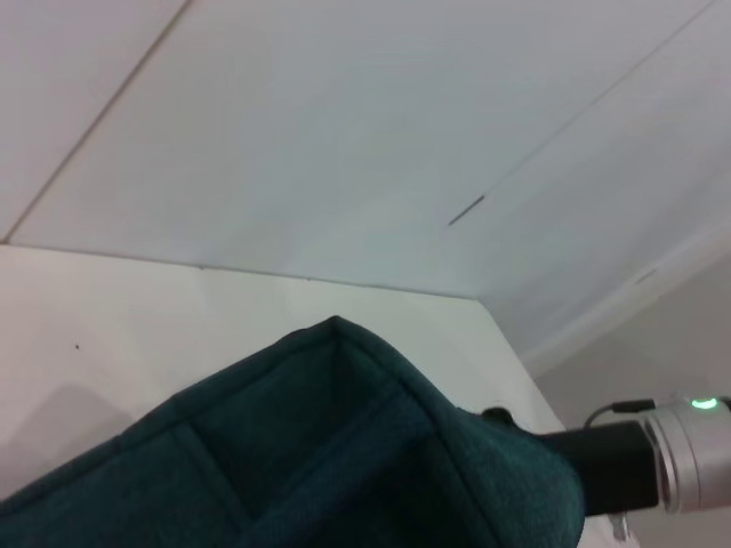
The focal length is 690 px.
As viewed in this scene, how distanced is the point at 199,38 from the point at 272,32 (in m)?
0.039

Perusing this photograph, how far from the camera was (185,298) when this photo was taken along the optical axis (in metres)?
0.485

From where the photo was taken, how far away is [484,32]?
438 mm

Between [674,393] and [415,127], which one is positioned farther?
[674,393]

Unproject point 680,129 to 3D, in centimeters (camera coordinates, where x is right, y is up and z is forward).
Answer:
(33.5, 15.4, 73.1)

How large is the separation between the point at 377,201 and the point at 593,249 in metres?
0.514

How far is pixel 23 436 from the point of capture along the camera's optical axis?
0.338 m

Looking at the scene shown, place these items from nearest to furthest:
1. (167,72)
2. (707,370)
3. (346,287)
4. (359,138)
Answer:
(167,72) < (359,138) < (346,287) < (707,370)

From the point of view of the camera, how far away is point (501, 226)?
731mm

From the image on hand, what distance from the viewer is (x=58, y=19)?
297 mm

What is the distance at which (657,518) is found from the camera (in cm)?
139.6

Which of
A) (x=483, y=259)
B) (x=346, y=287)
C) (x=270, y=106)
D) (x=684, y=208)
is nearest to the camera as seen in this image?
(x=270, y=106)

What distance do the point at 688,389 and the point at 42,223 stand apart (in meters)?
1.416

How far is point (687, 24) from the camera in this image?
0.550 m

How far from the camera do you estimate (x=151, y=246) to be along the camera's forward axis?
1.525 feet

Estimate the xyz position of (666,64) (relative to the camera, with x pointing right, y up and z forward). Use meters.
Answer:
(0.259, 0.179, 0.591)

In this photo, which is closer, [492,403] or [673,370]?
[492,403]

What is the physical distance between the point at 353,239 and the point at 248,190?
0.501 feet

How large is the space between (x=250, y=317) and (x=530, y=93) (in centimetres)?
27.0

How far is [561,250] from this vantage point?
2.953 ft

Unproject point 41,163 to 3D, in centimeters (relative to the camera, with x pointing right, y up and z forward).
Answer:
(-16.2, 5.8, 35.9)

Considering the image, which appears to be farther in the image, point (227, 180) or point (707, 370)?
point (707, 370)

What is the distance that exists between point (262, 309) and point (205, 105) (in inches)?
8.00
